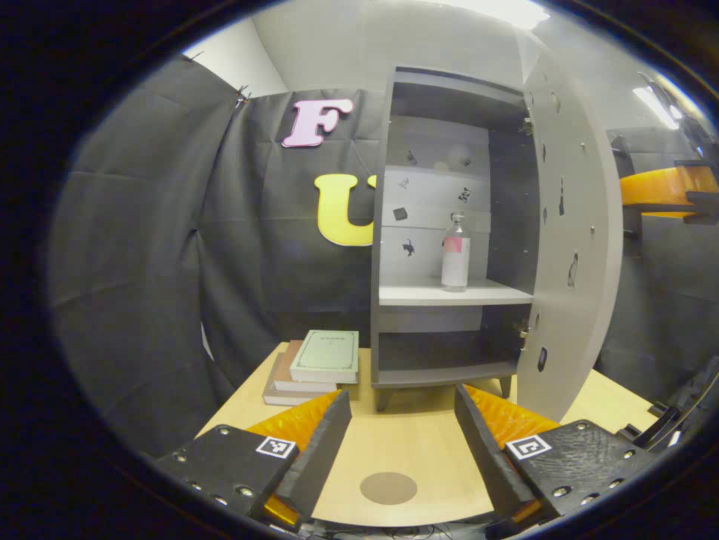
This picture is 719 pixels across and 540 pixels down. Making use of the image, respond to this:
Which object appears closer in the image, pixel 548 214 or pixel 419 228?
pixel 548 214

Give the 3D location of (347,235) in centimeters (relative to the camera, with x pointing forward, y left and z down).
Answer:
(91.5, 4.7, -15.2)

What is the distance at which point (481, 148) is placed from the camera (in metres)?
0.657

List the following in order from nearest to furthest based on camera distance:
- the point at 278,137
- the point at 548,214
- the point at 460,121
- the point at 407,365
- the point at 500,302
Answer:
the point at 548,214 < the point at 500,302 < the point at 407,365 < the point at 460,121 < the point at 278,137

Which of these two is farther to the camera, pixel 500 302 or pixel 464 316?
pixel 464 316

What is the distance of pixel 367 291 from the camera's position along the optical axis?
36.56 inches

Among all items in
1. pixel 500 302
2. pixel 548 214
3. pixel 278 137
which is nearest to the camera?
pixel 548 214

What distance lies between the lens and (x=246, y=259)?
0.930 metres

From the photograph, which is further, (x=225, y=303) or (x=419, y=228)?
(x=225, y=303)

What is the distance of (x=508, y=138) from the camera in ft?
1.691

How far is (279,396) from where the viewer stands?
548 mm

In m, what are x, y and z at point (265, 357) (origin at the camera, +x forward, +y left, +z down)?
(0.977, 0.447, 0.444)

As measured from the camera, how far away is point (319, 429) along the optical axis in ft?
0.315

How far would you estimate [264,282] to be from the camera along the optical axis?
0.950 meters

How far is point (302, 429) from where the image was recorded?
0.312 feet

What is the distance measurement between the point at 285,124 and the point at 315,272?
0.826 meters

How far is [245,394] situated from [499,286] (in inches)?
32.66

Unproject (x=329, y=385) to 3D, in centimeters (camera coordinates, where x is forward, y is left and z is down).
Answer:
(57.5, 9.2, 34.8)

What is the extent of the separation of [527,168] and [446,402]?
2.525 feet

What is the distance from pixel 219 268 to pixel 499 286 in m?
1.059

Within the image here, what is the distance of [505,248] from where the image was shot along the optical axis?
0.589 m

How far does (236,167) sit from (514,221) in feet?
3.715

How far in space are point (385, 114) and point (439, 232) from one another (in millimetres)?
442
